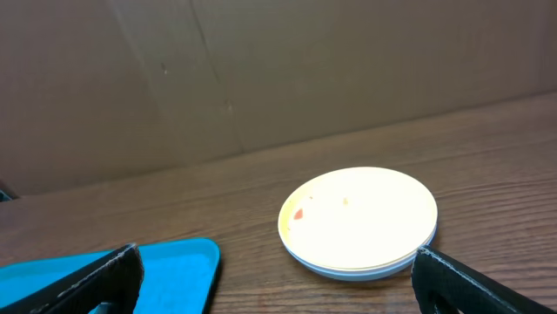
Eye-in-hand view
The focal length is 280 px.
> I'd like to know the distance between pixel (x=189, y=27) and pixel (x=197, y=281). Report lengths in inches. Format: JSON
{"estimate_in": 17.5}
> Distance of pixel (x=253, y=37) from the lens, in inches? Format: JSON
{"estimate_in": 21.1}
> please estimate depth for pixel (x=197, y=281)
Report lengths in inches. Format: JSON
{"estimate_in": 13.3}
